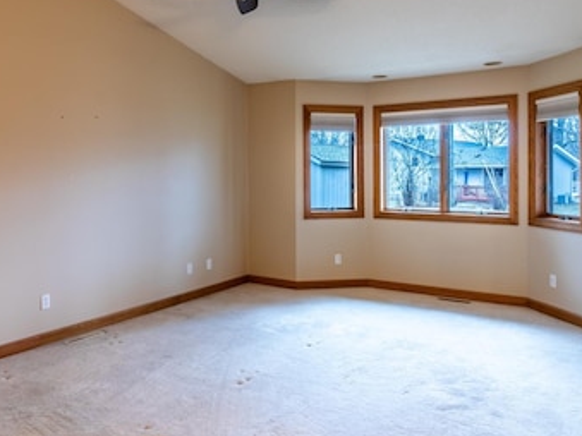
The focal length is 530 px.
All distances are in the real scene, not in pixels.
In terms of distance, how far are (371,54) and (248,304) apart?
9.23ft

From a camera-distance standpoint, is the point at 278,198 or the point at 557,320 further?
the point at 278,198

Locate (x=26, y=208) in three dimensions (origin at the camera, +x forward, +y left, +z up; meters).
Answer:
(4.12, 2.07, 0.08)

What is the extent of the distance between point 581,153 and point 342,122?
101 inches

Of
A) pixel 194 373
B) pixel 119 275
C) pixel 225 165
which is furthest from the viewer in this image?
pixel 225 165

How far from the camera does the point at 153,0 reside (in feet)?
14.6

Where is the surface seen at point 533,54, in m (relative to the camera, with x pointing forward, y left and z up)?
(4.87, -2.25, 1.53)

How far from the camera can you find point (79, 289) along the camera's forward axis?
4.56 m

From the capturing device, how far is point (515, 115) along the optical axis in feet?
17.7

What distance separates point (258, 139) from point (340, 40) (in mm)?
1905

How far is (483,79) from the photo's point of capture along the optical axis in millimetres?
5513

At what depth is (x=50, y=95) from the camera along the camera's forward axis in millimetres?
4201

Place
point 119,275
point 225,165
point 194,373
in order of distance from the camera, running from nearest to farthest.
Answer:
point 194,373
point 119,275
point 225,165

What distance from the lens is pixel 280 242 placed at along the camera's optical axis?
6292mm

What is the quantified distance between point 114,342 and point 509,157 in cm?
420

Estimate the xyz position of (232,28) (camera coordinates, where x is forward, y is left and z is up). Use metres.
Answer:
(4.85, 0.55, 1.78)

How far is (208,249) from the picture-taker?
5.95m

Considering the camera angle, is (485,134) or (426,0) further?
(485,134)

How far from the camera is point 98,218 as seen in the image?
15.3 ft

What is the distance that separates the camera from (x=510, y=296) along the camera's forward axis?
5.54 metres

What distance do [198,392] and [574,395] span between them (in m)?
2.33

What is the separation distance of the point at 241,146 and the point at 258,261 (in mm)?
1410
